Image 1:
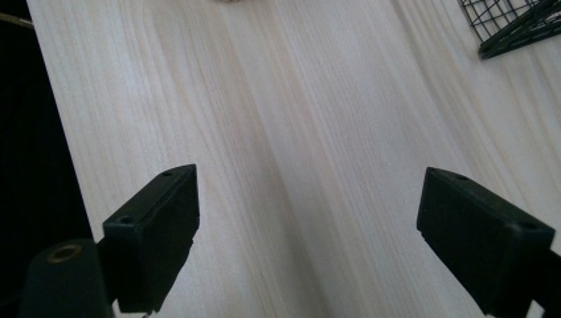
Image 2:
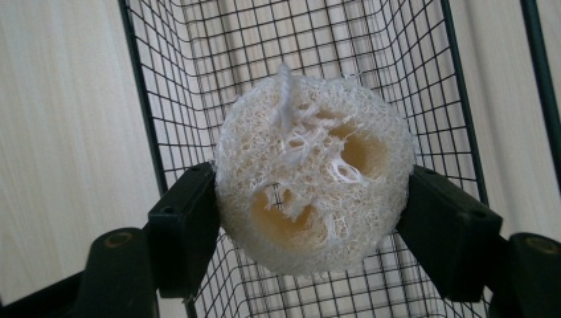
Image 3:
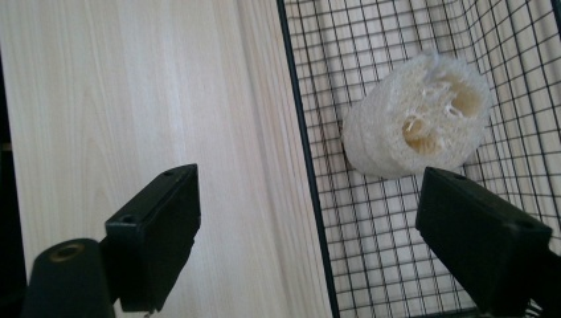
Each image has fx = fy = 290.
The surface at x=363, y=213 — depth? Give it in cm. 22.5 cm
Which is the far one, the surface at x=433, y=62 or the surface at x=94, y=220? The surface at x=94, y=220
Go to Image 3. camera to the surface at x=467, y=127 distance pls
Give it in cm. 14.8 cm
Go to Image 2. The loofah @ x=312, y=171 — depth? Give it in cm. 8.0 cm
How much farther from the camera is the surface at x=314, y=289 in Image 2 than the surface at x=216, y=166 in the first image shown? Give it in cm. 5.5 cm
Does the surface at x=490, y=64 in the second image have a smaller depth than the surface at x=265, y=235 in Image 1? No
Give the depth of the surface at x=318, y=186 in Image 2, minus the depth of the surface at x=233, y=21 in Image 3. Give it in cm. -16.1 cm
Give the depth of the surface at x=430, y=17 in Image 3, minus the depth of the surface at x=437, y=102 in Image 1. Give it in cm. 6.7 cm
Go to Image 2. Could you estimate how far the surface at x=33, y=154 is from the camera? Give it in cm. 22.1 cm
